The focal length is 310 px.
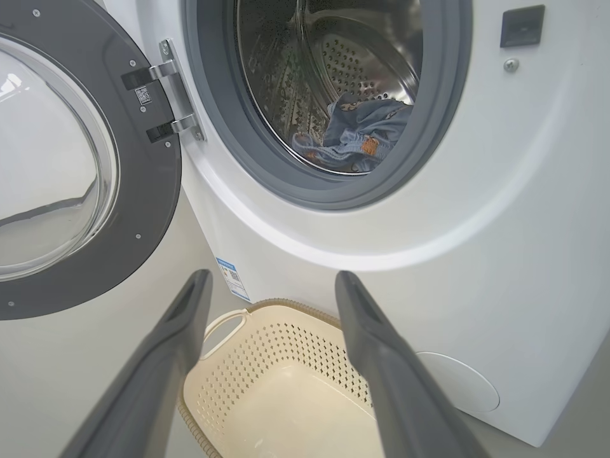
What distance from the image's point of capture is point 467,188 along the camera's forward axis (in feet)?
0.963

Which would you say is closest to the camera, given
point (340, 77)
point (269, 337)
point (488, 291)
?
point (488, 291)

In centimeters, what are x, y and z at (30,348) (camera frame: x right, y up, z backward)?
(-71.4, -31.0, -69.0)

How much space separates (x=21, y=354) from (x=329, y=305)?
0.803m

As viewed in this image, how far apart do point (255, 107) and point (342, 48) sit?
297 millimetres

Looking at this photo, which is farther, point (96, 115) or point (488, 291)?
point (96, 115)

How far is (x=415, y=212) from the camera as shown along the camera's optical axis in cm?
33.9

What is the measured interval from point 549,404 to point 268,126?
19.82 inches

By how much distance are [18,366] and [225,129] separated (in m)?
0.770

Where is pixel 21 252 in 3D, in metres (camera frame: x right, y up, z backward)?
(-0.409, -0.031, -0.391)

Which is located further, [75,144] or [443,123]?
[75,144]

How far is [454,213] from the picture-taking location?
0.310m

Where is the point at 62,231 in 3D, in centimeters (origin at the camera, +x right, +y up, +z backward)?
(-35.8, -0.2, -41.4)

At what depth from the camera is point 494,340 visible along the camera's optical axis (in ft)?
1.117

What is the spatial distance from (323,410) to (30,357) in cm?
74.2

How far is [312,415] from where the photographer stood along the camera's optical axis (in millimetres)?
490

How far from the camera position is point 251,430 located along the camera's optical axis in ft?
1.569

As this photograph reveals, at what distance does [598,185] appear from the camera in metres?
0.223

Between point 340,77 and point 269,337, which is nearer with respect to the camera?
point 269,337

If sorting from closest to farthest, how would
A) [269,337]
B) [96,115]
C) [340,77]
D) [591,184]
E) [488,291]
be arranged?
[591,184], [488,291], [96,115], [269,337], [340,77]

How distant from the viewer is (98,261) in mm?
454

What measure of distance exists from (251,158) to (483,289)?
32.7 cm

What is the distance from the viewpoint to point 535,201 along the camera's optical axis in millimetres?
251
